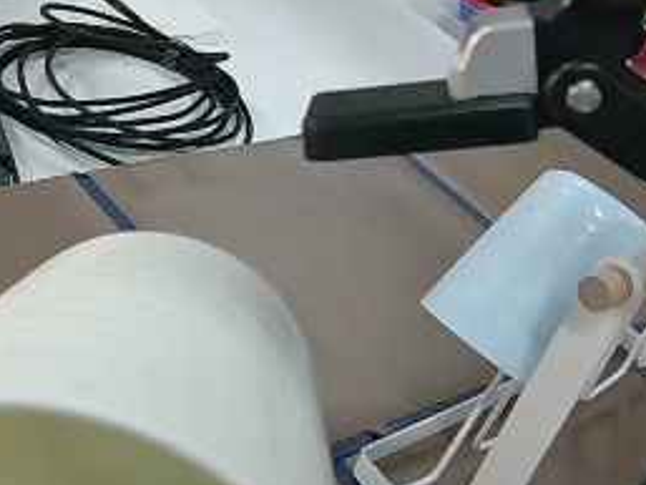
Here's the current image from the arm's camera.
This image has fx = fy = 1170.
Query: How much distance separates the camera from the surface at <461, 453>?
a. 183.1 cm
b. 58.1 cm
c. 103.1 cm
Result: b
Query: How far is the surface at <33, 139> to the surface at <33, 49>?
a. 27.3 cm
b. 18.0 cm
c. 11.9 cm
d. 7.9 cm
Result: c
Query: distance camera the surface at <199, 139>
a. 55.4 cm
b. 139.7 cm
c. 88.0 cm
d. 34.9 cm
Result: c
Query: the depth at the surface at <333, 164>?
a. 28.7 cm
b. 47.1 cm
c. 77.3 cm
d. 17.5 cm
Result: c
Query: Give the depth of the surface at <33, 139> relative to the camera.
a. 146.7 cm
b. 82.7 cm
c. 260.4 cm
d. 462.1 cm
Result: b
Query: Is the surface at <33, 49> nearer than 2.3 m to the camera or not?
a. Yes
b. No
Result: a
